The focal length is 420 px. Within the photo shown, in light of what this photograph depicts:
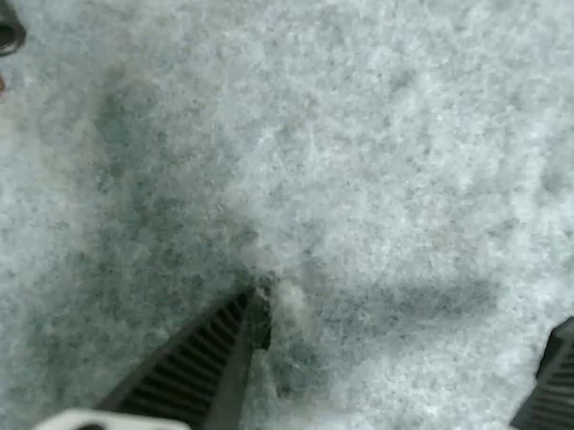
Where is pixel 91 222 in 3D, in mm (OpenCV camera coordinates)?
(-65, 2, 145)

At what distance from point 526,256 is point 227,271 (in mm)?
93

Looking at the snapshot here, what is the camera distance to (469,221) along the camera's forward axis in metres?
0.13

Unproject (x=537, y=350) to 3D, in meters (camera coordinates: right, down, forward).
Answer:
(0.075, 0.040, 0.125)

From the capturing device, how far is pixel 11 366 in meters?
0.14

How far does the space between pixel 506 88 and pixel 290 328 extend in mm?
105

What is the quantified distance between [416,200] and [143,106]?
0.10m

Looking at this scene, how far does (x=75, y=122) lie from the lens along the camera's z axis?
0.497 ft

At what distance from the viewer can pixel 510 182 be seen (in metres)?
0.13

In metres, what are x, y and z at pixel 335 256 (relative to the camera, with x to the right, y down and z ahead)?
(0.016, 0.013, 0.135)

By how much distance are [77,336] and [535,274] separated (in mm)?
145

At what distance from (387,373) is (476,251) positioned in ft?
0.15

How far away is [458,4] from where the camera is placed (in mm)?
144

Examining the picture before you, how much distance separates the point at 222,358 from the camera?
91 mm

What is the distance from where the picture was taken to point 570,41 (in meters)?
0.14

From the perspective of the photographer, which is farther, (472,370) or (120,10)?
(120,10)

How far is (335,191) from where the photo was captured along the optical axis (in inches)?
5.45

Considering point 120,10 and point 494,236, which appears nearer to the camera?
point 494,236

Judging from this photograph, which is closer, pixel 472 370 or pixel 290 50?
pixel 472 370

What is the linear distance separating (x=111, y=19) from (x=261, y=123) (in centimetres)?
6.9

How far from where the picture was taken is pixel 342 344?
0.430 feet
